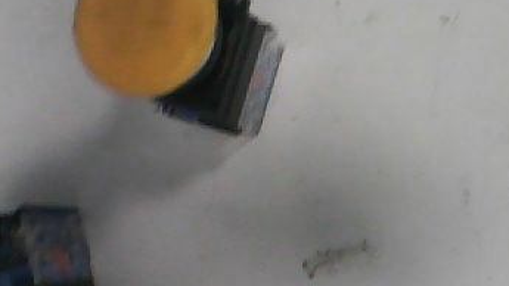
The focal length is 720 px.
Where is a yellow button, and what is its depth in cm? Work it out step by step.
Pixel: (146, 6)
Endpoints: (74, 19), (216, 19)
Span in the image = 216 − 74 = 142 px
Actual span ≈ 3.7 cm
Depth = focal length × actual span / span in the image = 720 × 3.7 / 142 = 18.8 cm
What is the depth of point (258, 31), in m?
0.222
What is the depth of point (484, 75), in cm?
23.5
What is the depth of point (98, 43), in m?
0.182
